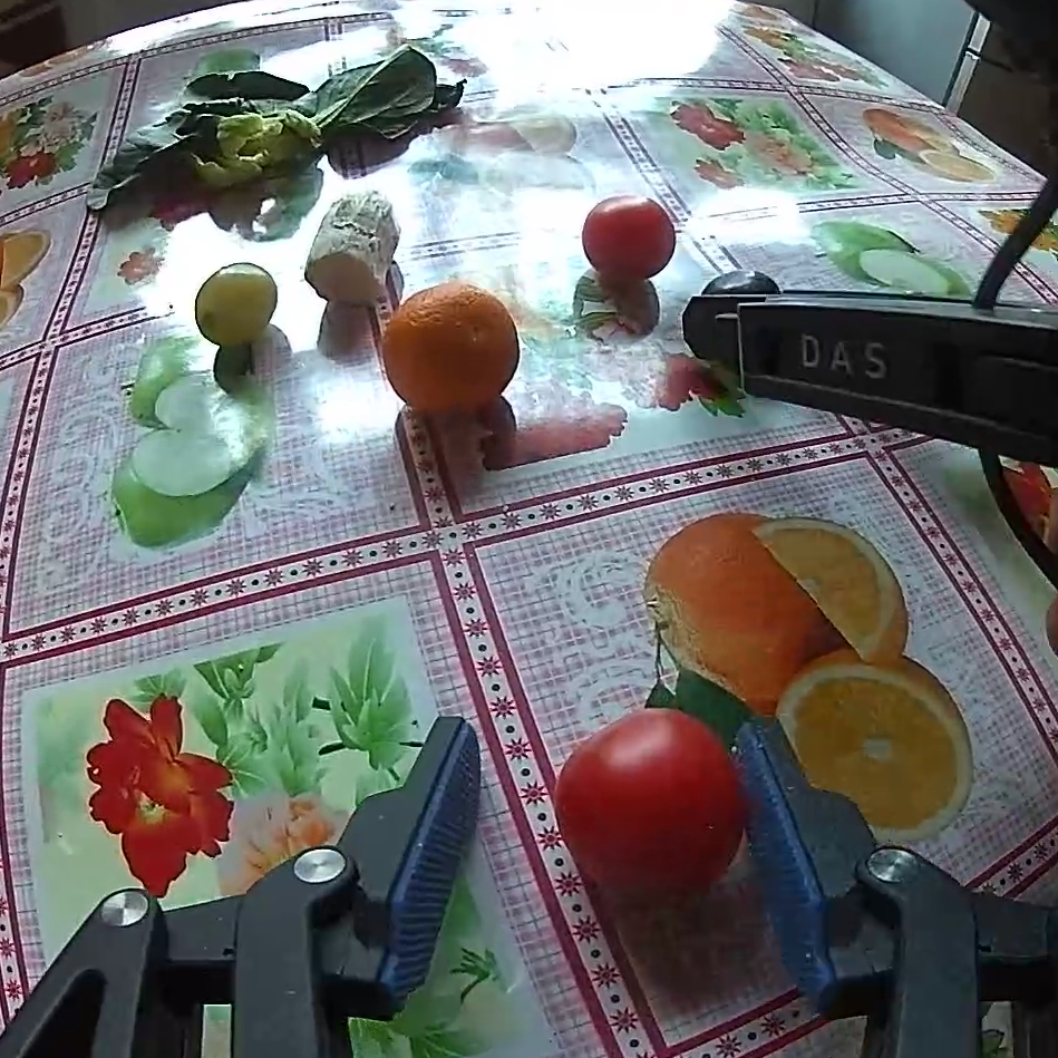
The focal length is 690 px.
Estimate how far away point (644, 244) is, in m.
0.206
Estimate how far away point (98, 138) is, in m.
0.234
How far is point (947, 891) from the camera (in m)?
0.070
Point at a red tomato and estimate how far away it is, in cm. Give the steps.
Position in the image: (648, 798)
Edge pixels: (571, 851), (734, 766)
Span in pixels = √((734 - 571)² + (851 - 766)²) = 184 px
Actual span ≈ 3.0 cm
Depth = focal length · actual span / span in pixels = 690 · 3.0 / 184 = 11.2 cm
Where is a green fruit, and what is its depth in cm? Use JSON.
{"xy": [233, 310], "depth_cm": 17.0}
